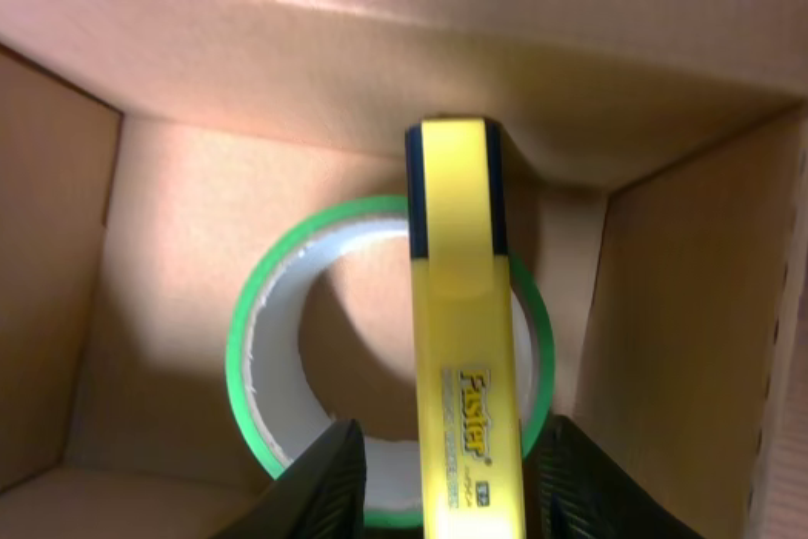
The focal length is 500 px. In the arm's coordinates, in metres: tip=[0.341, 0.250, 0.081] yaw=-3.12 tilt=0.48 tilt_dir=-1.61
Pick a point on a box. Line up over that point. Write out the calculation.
Box: pixel (188, 120)
Where the gripper would land: (446, 428)
Gap right in the image ≈ -0.092 m
Gap up in the image ≈ 0.094 m
Image right, in the arm's axes = (cos(yaw), sin(yaw)) = (cos(-3.12), sin(-3.12)) = (-1.000, -0.022)
Image up, in the arm's axes = (-sin(yaw), cos(yaw)) = (0.022, -1.000)
Move = gap right · image right + gap up · image up = -0.092 · (-1.000, -0.022) + 0.094 · (0.022, -1.000) = (0.094, -0.092) m
Target = tip + move = (0.341, 0.250) + (0.094, -0.092) = (0.435, 0.158) m
Distance to move = √(0.094² + (-0.092)²) = 0.132 m
Already lined up (within 0.02 m)? 0.132 ≥ 0.02, so no
